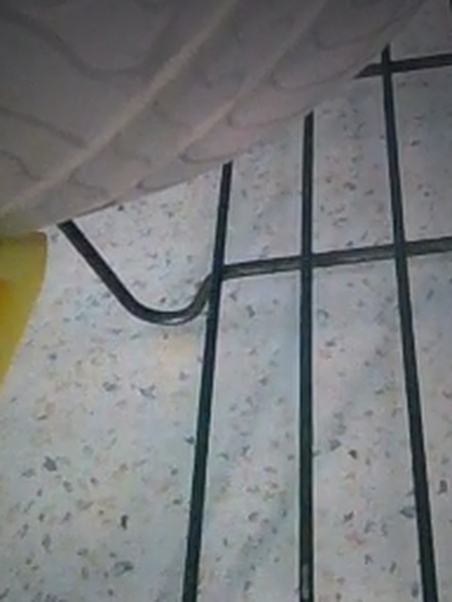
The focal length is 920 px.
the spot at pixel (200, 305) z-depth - 27.6 cm.
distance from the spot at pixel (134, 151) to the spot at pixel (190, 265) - 22.0 cm.
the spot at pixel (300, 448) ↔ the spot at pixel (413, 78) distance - 15.2 cm.
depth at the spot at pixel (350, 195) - 29.2 cm.
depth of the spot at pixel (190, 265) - 29.1 cm.
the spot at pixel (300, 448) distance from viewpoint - 23.8 cm.
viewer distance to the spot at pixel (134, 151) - 7.0 cm.
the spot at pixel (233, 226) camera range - 29.6 cm.
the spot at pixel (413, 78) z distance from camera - 32.1 cm.
